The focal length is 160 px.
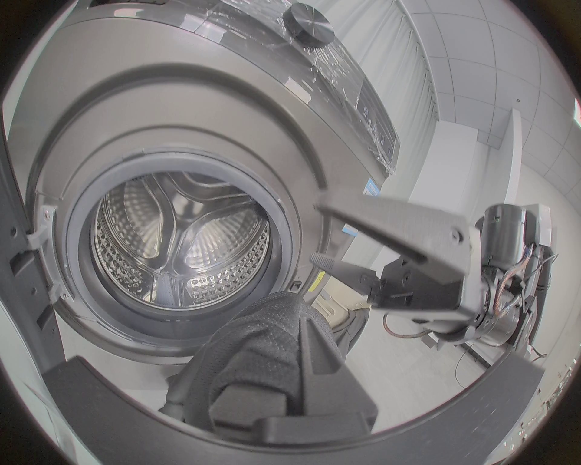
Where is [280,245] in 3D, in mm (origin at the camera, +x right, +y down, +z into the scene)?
(-14, 20, 234)

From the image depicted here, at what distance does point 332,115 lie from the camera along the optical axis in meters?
0.16

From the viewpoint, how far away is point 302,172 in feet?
0.62

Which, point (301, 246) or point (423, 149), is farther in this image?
point (423, 149)

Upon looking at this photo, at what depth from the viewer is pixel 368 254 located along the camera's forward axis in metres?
1.92

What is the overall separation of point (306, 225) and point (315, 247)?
0.06 meters

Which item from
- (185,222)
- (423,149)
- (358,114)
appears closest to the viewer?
(358,114)

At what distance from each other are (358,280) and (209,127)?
8.05 inches

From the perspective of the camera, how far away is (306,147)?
17.1cm

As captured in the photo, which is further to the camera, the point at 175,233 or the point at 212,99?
the point at 175,233

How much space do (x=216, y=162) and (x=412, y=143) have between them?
82.95 inches

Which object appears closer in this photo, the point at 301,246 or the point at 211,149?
the point at 211,149

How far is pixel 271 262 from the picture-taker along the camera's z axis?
278mm

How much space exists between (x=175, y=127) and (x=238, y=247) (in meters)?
0.47

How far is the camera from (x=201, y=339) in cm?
23.4

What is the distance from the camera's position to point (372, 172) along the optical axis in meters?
0.25

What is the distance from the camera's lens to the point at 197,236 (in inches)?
17.16

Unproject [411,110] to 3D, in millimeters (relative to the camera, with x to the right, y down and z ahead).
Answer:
(1237, -1238, 1077)

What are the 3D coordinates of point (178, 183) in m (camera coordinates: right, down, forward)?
(-0.280, -0.123, 0.334)

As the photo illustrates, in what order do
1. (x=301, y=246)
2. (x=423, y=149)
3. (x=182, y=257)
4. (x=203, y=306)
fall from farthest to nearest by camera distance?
1. (x=423, y=149)
2. (x=182, y=257)
3. (x=203, y=306)
4. (x=301, y=246)

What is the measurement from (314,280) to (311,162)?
23.5 centimetres

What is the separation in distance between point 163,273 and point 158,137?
481 mm

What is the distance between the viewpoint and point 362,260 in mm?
1919
